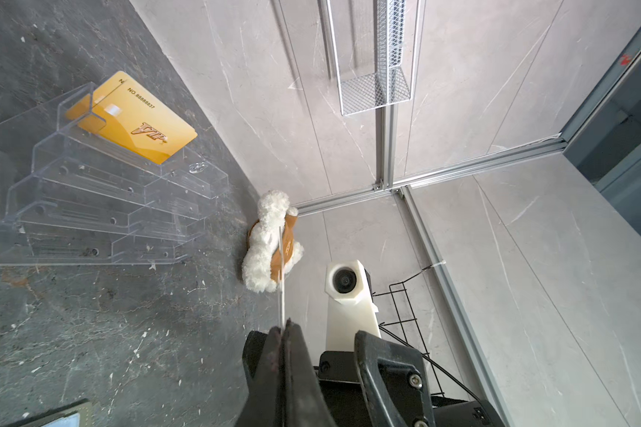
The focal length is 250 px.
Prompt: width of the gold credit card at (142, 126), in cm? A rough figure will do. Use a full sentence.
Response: Width-wise, the gold credit card at (142, 126) comes in at 5 centimeters.

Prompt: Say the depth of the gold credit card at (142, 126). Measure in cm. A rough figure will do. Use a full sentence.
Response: In camera coordinates, the gold credit card at (142, 126) has a depth of 22 centimeters.

